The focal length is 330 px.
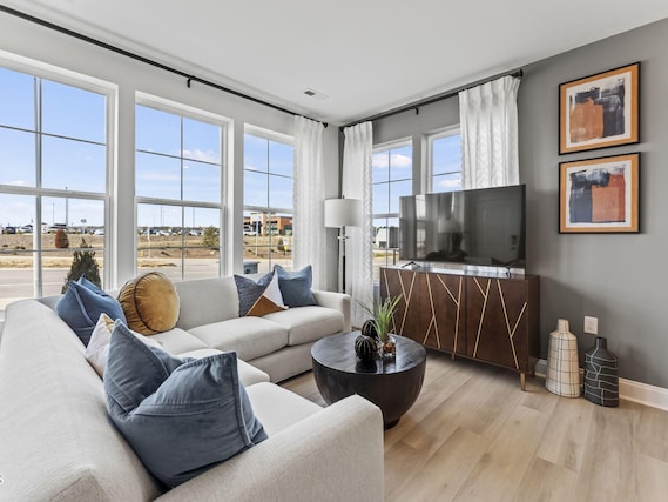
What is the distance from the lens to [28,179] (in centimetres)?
240

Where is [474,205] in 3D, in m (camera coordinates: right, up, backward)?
(1.23, 0.40, -2.87)

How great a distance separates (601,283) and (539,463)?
59.3 inches

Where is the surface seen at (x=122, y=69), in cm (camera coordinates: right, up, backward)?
(-168, 144, -268)

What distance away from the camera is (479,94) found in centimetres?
297

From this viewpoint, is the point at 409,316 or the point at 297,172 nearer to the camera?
the point at 409,316

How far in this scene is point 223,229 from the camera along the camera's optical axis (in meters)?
3.46

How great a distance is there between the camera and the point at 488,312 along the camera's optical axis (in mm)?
2637

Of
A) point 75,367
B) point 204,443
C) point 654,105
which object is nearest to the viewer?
point 204,443

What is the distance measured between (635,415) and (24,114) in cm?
463

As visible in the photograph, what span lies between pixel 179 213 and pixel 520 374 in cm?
322

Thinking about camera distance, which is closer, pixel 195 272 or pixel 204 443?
pixel 204 443

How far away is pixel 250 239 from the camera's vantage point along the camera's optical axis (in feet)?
12.0

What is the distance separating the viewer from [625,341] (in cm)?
236

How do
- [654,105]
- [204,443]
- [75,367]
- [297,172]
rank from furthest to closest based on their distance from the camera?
[297,172], [654,105], [75,367], [204,443]

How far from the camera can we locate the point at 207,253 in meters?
3.33

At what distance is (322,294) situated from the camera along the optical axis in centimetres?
333

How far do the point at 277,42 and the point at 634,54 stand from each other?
2.58 meters

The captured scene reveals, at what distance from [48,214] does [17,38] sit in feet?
3.82

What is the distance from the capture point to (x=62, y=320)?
5.65 ft

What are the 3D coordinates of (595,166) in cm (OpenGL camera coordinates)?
(197, 64, -245)

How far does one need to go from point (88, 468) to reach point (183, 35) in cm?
281

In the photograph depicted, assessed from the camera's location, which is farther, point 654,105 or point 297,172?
point 297,172
